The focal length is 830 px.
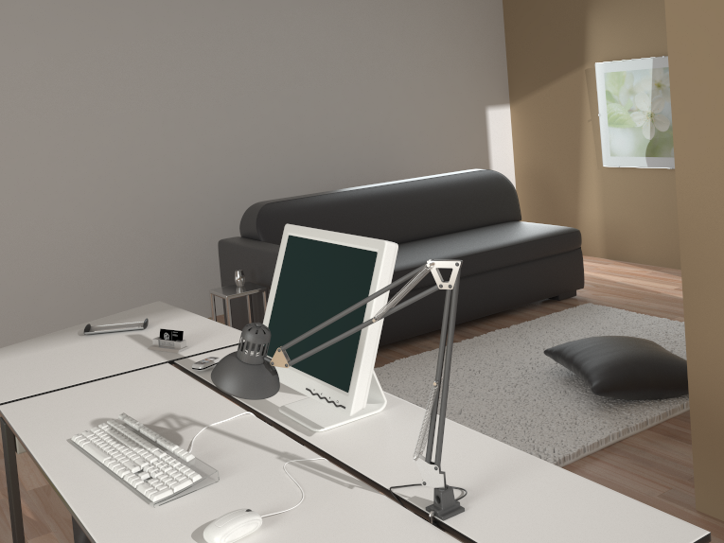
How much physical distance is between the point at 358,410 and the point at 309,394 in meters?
0.17

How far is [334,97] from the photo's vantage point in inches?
246

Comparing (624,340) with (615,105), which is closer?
(624,340)

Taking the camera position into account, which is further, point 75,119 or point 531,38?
point 531,38

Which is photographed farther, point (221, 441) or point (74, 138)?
point (74, 138)

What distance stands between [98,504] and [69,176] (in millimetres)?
3925

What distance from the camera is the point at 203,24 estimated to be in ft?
18.3

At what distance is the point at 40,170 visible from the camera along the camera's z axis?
16.9ft

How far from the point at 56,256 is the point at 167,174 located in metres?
0.88

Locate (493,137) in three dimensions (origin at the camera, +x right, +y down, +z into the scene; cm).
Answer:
(115, -116, 719)

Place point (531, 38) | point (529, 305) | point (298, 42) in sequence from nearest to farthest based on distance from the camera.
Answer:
point (529, 305)
point (298, 42)
point (531, 38)

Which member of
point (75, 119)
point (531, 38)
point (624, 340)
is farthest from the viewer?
point (531, 38)

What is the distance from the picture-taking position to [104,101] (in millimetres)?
5300

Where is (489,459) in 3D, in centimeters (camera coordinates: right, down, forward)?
(26, 37, 176)

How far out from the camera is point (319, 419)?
2026 millimetres

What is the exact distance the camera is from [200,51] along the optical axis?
5.60 metres

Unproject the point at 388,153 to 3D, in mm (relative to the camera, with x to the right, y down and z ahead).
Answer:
(212, -936, 6595)

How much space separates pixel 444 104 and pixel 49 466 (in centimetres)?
543

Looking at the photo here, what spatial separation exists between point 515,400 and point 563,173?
347 centimetres

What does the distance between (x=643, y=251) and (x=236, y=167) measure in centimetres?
314

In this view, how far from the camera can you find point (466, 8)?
6850 mm

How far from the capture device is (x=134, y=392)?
2.35 m

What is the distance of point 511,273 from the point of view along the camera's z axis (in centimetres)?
525
